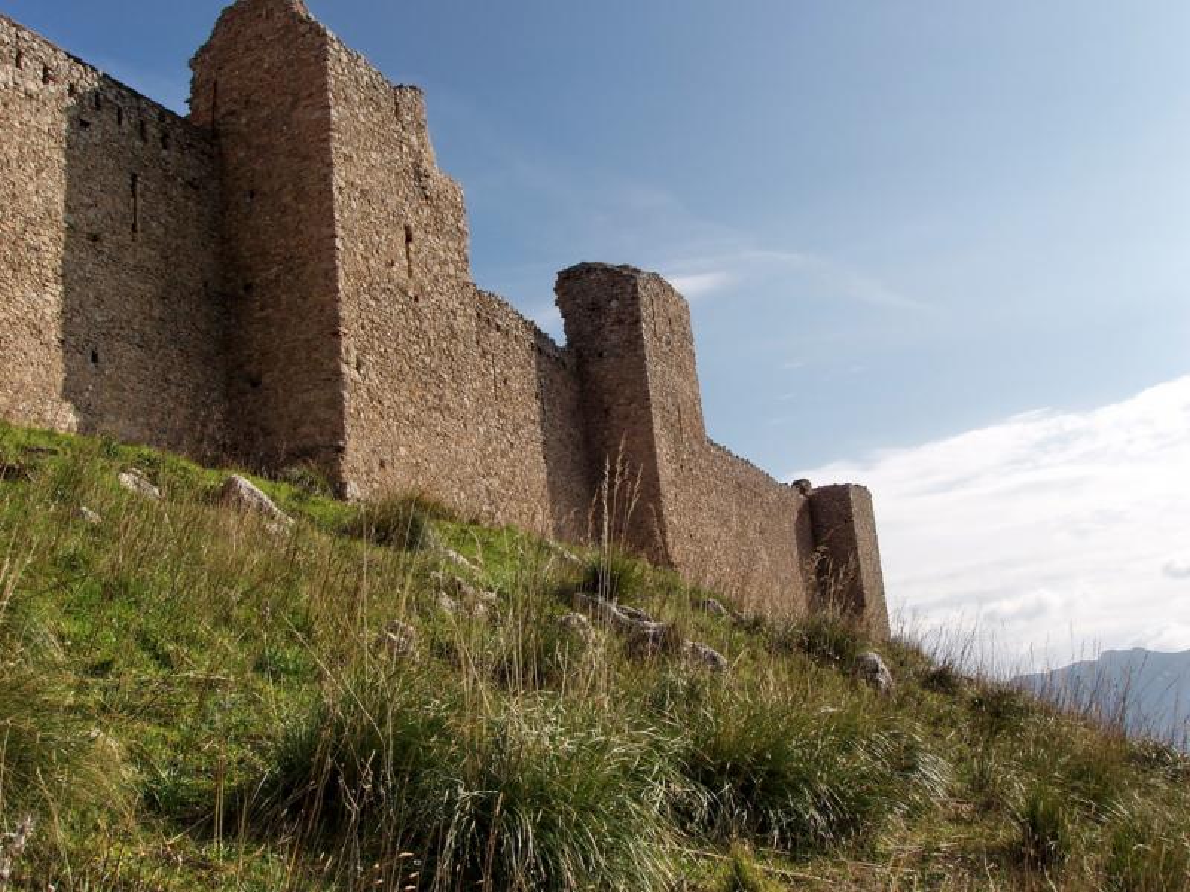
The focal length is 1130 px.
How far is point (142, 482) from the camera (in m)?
8.625
